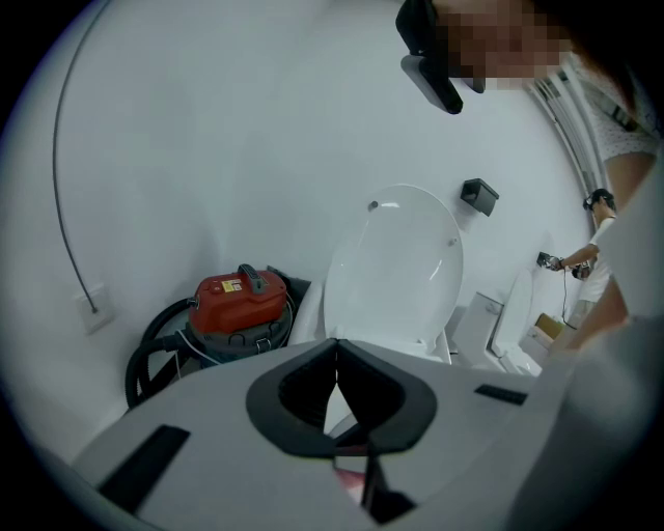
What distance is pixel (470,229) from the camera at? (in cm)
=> 67.2
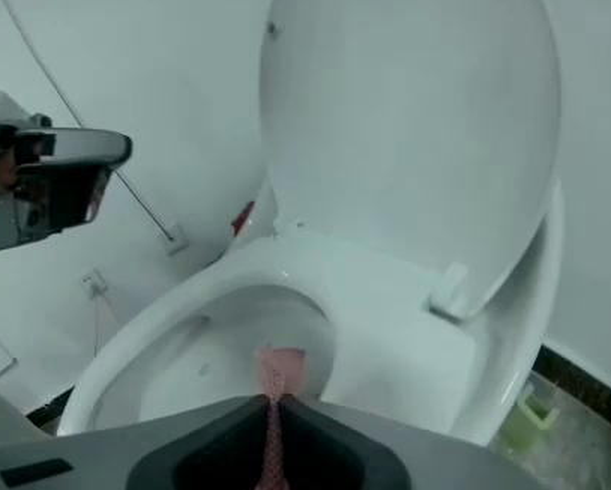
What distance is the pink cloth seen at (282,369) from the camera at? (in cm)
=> 10.7
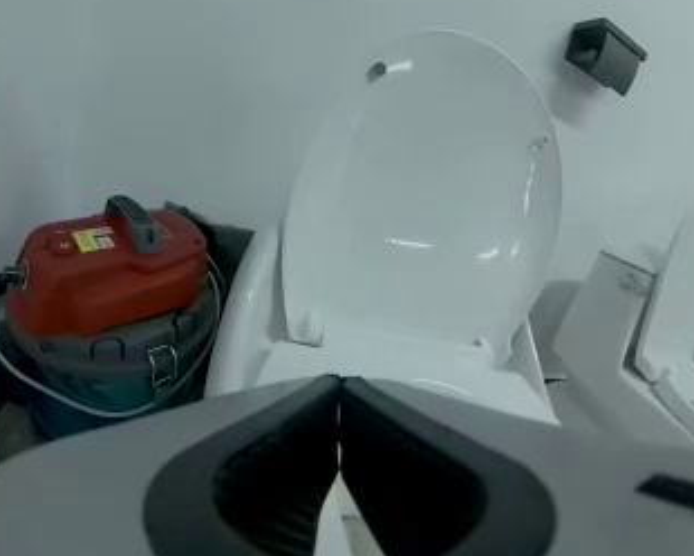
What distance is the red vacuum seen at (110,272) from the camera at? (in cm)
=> 38.0
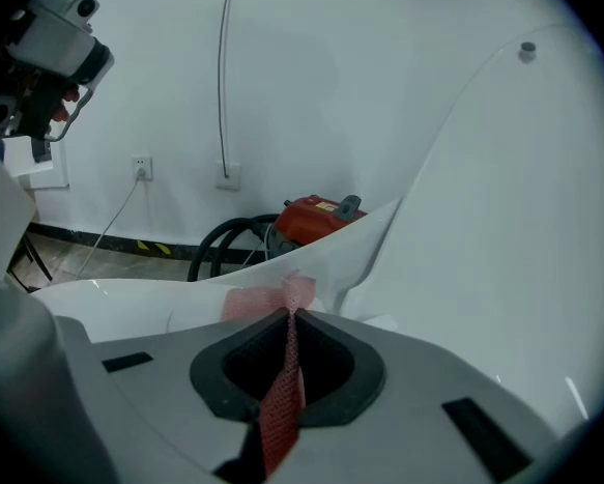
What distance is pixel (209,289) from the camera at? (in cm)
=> 12.3
